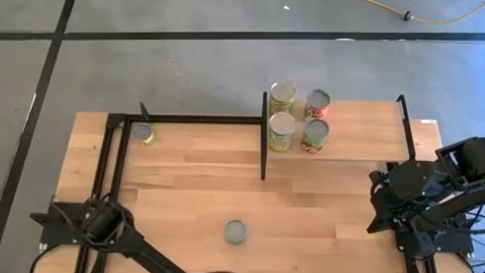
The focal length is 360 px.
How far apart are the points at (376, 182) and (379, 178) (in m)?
0.010
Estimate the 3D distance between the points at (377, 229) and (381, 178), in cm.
10.3
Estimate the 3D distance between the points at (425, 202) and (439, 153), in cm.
9.4
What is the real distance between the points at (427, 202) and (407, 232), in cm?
6.5
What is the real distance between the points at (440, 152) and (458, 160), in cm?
3.2
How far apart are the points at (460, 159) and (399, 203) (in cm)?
12.1
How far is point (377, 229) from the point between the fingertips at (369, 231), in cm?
3.1
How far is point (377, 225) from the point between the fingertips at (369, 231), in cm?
3.3
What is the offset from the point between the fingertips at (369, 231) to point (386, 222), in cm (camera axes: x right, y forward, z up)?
1.2, -6.4, 2.7
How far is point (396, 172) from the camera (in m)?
0.598
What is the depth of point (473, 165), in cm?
56.9
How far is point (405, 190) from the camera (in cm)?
58.4
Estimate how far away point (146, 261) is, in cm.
65.6
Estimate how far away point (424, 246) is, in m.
0.637
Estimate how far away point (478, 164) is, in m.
0.563
